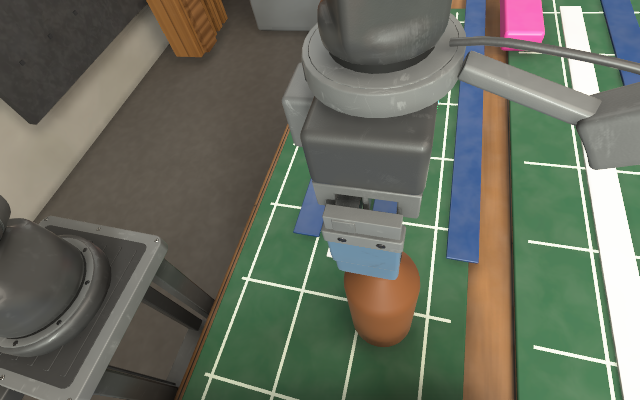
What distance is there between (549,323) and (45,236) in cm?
59.8

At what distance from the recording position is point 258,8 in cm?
220.0

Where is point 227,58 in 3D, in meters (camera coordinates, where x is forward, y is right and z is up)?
(2.223, -0.575, 0.879)

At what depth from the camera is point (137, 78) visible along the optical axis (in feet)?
7.207

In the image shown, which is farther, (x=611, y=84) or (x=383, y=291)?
(x=611, y=84)

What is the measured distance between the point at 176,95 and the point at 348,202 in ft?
7.154

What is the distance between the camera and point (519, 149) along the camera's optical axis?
61.7 centimetres

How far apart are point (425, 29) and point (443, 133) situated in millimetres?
572

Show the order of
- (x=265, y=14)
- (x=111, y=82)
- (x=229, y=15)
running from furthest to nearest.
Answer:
(x=229, y=15) > (x=265, y=14) > (x=111, y=82)

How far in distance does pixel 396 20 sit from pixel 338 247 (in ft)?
0.380

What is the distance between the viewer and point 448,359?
1.494 feet

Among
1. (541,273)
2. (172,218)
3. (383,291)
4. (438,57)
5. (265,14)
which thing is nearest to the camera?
(438,57)

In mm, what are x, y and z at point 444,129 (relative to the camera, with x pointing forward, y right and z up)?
(666, 232, 131)

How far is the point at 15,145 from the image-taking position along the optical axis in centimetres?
158.9

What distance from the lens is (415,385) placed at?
17.51 inches

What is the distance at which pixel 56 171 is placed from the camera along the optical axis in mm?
1785

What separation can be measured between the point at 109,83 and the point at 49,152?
52.1cm

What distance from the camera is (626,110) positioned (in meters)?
0.127

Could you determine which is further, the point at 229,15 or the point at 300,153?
the point at 229,15

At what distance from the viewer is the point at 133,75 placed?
7.101 ft

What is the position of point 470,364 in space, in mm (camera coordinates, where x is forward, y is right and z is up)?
(459, 193, -211)

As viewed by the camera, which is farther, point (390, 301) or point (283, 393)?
point (283, 393)

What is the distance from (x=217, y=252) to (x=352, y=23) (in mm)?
1439
